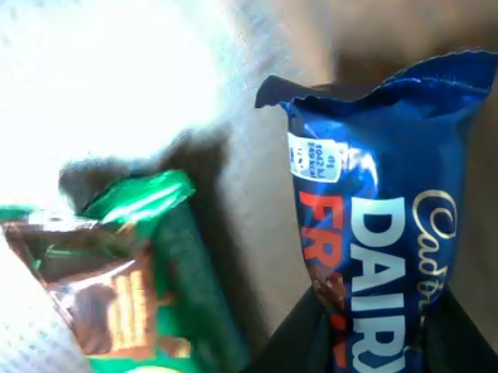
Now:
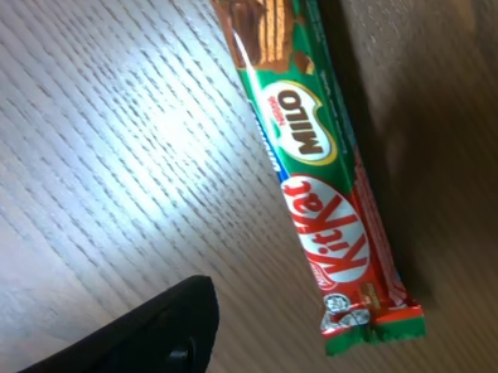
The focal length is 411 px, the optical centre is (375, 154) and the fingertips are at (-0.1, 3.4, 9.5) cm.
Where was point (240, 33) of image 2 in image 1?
[80, 319]
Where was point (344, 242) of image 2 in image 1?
out of view
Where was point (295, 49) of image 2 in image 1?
[161, 334]
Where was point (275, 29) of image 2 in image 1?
[132, 315]
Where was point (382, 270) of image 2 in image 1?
out of view
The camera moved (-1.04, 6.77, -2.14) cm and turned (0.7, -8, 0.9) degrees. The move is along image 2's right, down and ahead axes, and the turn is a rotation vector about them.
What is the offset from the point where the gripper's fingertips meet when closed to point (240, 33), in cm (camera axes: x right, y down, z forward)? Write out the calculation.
In image 1: (80, 319)
Lens distortion: small
Without the rotation = (80, 319) rotated by (-0.7, 8, -0.9) degrees = (161, 315)
Shift in y = 315 - 33 = 282 px
Pixels from centre = 315 - 154 = 161 px
Depth = (focal length * move down - pixels from centre * move ahead) / shift = (411 * 6.77 - 161 * (-2.14)) / 282 = (2782.47 - (-344.54)) / 282 = 3127.01 / 282 = 11.1 cm
Right of the camera = (x - centre x) * depth / focal length = (240 - 375) * 11.1 / 411 = -3.6 cm
Down from the camera = (y - centre y) * depth / focal length = (33 - 154) * 11.1 / 411 = -3.3 cm
Offset = (right, down, depth) - fingertips = (-3.6, -3.3, 11.1) - (-0.1, 3.4, 9.5) = (-3.5, -6.7, 1.6) cm
Is that point where the fingertips would close? no
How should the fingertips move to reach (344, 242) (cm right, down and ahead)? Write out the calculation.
In image 1: out of view, so can't triangulate
Estimated depth ≈ 13.1 cm
Right of the camera = (x - centre x) * depth / focal length = (344 - 375) * 13.1 / 411 = -1.0 cm
Down from the camera = (y - centre y) * depth / focal length = (242 - 154) * 13.1 / 411 = 2.8 cm
Offset = (right, down, depth) - fingertips = (-1.0, 2.8, 13.1) - (-0.1, 3.4, 9.5) = (-0.9, -0.6, 3.6) cm
Is that point where the fingertips would close? no
